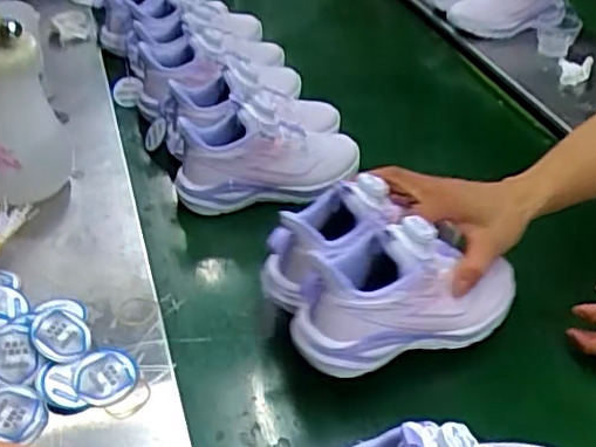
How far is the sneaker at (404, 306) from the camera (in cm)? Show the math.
Opposite edges: (290, 332), (514, 270)
True size across the view ≈ 19.6 cm
Apparent size = √((514 - 290)² + (332 - 270)²) = 232 px
Focal length ≈ 700 px
Depth = focal length · true size / apparent size = 700 · 19.6 / 232 = 59.1 cm
